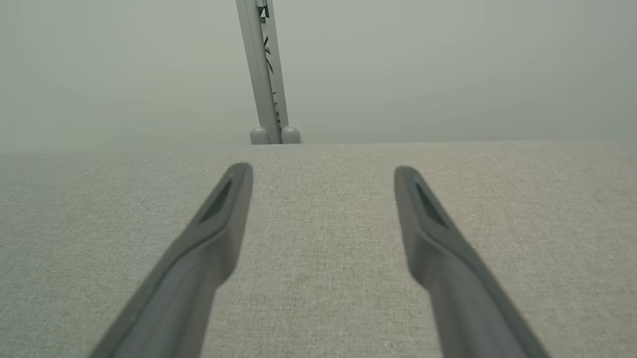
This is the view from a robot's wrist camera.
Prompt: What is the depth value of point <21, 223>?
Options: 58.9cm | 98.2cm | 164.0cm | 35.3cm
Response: 35.3cm

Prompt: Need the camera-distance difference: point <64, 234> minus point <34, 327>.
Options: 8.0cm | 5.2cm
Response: 8.0cm

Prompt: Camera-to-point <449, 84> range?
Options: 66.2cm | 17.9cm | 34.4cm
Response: 66.2cm

